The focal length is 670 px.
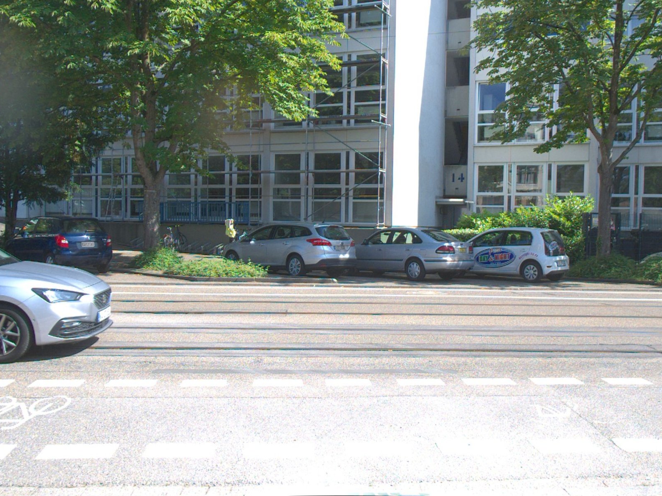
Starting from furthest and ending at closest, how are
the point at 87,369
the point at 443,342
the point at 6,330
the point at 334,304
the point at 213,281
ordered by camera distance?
the point at 213,281 → the point at 334,304 → the point at 443,342 → the point at 6,330 → the point at 87,369

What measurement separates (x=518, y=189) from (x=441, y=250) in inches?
771

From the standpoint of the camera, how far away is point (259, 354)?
776 centimetres

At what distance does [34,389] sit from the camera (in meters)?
6.28

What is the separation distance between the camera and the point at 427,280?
1854 cm

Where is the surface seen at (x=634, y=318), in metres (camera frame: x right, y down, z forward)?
(5.01, 1.12, 10.97)

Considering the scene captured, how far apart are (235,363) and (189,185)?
23.7 m

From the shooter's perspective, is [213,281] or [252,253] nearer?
[213,281]

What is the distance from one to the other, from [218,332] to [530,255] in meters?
11.5

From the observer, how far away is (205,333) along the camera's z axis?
29.4 feet

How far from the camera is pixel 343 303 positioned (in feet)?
40.7

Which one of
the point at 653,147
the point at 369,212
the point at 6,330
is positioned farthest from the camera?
the point at 653,147

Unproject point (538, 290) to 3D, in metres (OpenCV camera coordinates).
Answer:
(4.98, 0.97, 15.93)

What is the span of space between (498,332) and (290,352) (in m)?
3.21

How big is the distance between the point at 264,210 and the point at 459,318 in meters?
18.6

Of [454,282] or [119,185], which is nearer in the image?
[454,282]

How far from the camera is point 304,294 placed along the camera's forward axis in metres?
14.2

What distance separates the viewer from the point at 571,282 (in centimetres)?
1827

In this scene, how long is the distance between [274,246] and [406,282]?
3.77 m

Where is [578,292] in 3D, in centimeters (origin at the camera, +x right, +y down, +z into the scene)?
(574, 100, 1542)

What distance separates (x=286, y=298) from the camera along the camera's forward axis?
13.3 metres

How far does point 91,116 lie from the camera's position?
23.3 meters

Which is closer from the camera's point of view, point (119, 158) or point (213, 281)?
point (213, 281)
